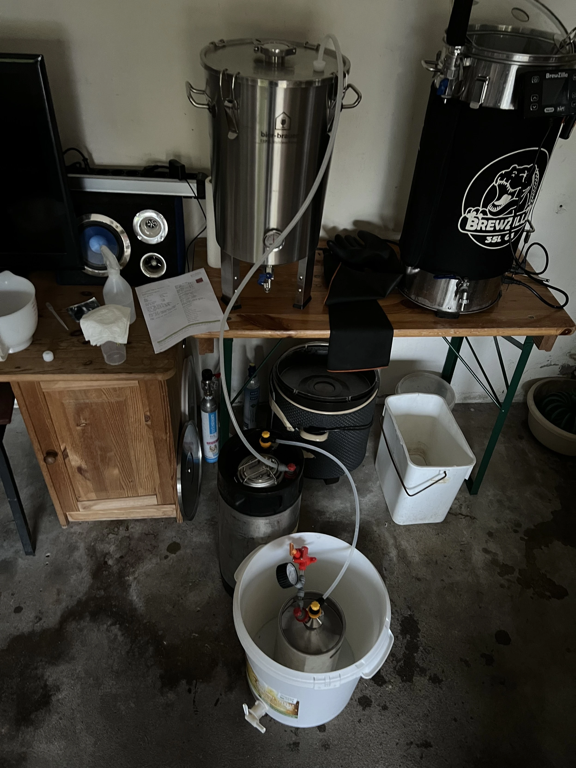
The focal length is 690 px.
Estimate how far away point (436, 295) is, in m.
1.878
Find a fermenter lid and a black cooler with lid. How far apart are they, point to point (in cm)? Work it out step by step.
Fermenter lid: pixel (270, 61), depth ≈ 151.2 cm
Black cooler with lid: pixel (323, 408), depth ≈ 207.8 cm
Difference in the image plane ≈ 79.2 cm
Depth difference = 207.8 - 151.2 = 56.6 cm
Total distance = sqrt(difference in the image plane^2 + depth difference^2) = sqrt(79.2^2 + 56.6^2) = 97.3 cm
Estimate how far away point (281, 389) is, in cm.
210.9
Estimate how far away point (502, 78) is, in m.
1.537
